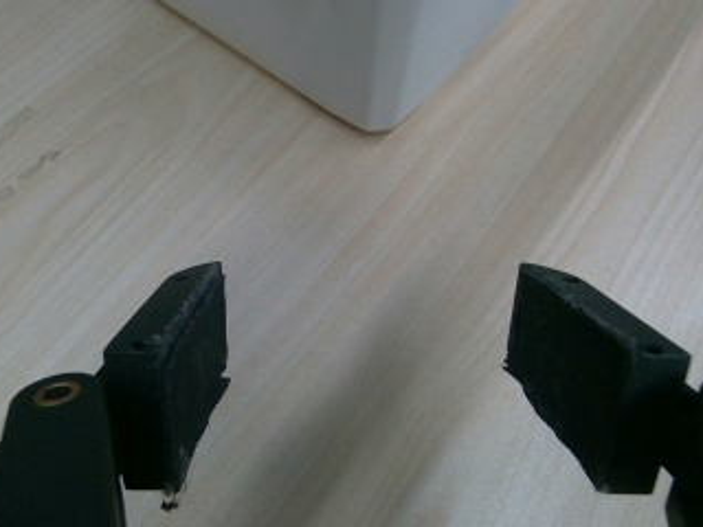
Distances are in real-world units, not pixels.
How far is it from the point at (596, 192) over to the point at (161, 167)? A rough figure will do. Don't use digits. one hundred seventy-one millimetres
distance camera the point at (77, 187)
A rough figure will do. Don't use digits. one hundred eighty-two millimetres
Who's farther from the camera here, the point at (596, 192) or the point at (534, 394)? the point at (596, 192)
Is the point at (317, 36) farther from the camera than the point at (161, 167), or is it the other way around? the point at (161, 167)
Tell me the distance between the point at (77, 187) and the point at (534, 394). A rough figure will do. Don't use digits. one hundred seventy-eight millimetres
